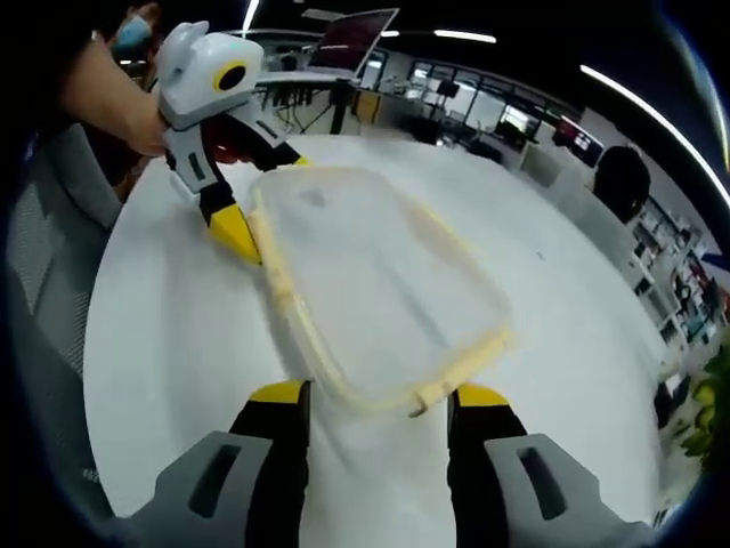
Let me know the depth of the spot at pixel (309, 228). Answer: about 18.4 centimetres
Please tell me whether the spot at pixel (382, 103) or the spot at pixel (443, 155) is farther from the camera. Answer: the spot at pixel (382, 103)
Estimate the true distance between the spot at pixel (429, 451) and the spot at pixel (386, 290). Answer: about 11.1 centimetres
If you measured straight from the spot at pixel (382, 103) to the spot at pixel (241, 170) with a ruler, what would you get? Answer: about 495.1 centimetres
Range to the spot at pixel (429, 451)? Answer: about 11.7 centimetres
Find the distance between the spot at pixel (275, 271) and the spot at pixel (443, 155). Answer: about 66.3 centimetres
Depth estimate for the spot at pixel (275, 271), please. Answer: about 12.6 centimetres
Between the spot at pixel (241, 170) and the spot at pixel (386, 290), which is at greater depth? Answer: the spot at pixel (241, 170)
